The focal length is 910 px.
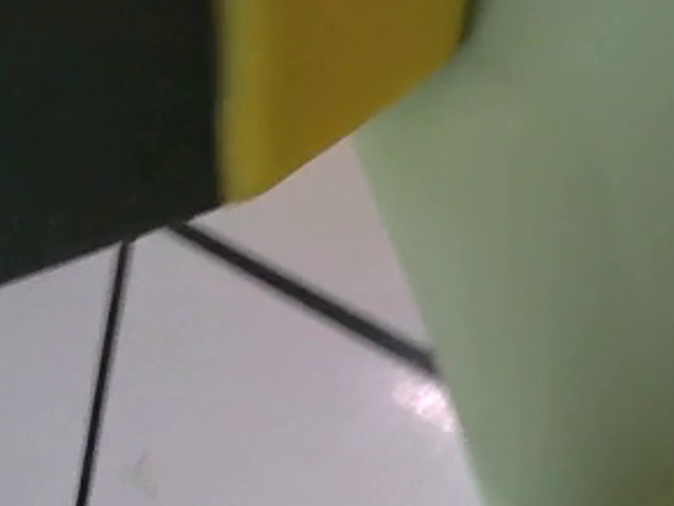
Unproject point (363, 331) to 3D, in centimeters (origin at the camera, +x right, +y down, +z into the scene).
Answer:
(0.4, 1.2, 13.8)

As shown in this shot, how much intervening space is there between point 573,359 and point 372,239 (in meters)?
0.035

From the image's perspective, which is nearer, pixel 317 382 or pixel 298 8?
pixel 298 8

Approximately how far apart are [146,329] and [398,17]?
0.275 feet

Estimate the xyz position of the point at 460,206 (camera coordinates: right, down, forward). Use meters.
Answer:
(0.017, -0.006, 0.126)

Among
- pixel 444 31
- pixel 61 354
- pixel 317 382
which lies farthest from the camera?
pixel 61 354

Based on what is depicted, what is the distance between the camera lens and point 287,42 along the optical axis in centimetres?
9.6

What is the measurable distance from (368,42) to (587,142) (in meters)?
0.030

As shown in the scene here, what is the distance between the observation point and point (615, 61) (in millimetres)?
111

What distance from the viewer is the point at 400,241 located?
13.2 cm

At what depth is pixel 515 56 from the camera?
0.119 m

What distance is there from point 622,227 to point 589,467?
32 millimetres

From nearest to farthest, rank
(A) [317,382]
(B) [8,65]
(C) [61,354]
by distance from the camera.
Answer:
(B) [8,65], (A) [317,382], (C) [61,354]

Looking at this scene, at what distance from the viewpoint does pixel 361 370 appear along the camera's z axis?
13.9 centimetres

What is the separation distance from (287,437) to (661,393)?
63 millimetres

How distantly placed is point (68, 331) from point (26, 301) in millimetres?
14

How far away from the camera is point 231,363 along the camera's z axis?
0.155 meters

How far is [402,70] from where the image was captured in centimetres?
11.3

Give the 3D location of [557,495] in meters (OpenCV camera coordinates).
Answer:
(0.030, 0.033, 0.120)

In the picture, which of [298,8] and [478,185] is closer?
[298,8]

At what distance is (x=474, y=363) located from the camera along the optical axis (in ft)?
0.414

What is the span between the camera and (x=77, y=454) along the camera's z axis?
185 millimetres

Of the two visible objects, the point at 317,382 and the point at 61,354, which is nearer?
the point at 317,382
